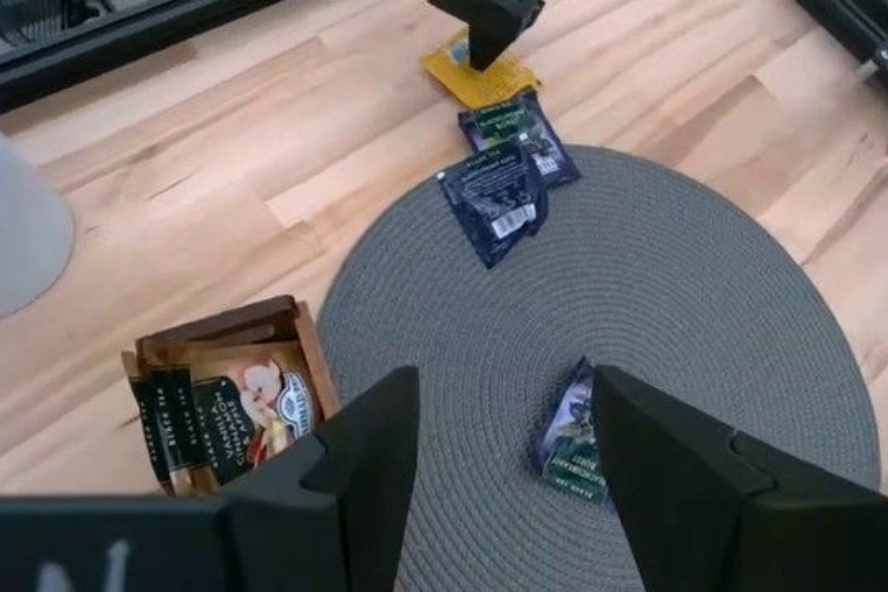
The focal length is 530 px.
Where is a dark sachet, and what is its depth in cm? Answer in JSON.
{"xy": [494, 188], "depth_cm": 34.7}
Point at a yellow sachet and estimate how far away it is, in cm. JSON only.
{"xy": [485, 87], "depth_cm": 38.9}
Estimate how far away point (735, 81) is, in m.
0.453
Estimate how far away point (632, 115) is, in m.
0.416
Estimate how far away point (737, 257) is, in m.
0.388
